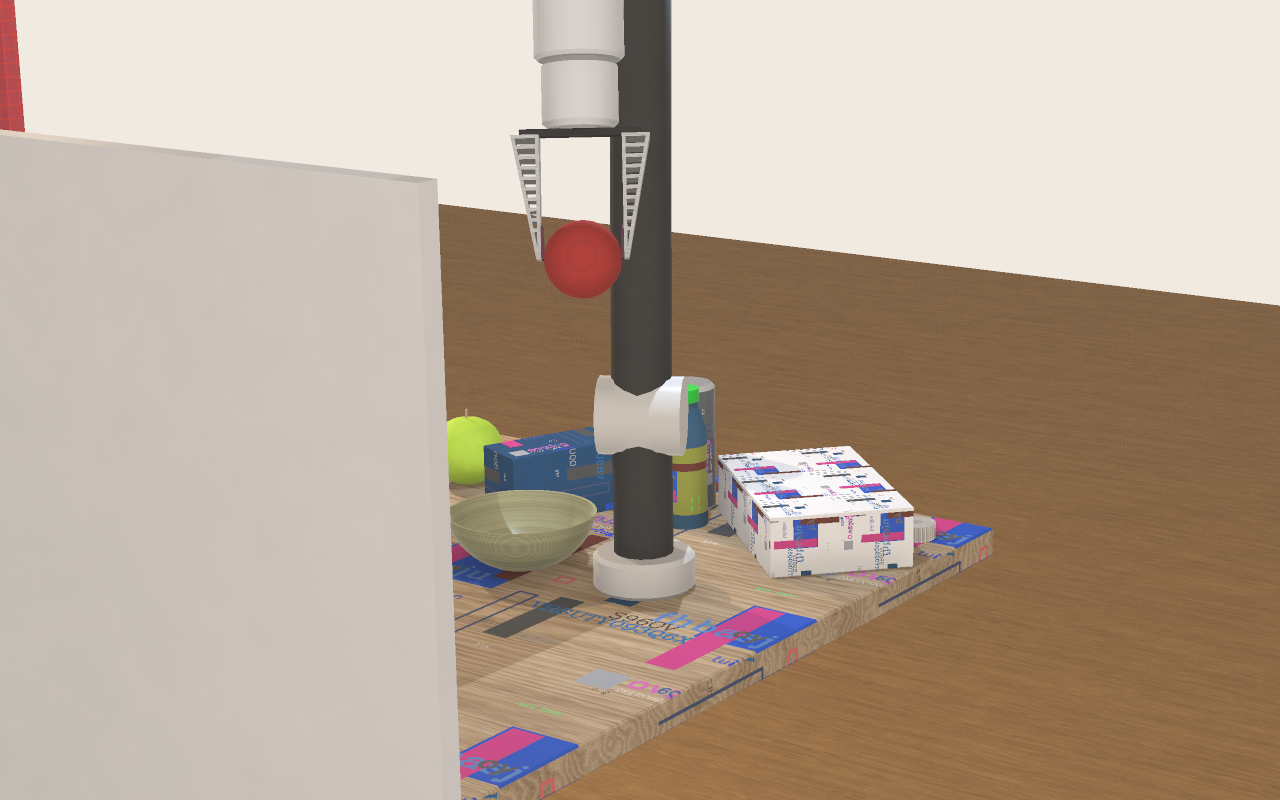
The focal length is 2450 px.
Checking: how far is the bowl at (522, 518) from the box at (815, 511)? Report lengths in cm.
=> 31
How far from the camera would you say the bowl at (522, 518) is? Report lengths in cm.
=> 243
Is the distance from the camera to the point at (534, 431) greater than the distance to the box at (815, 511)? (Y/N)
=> Y
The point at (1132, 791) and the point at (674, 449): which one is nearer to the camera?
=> point at (674, 449)
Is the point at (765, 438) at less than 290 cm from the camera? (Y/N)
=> N
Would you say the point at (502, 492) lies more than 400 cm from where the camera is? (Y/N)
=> N
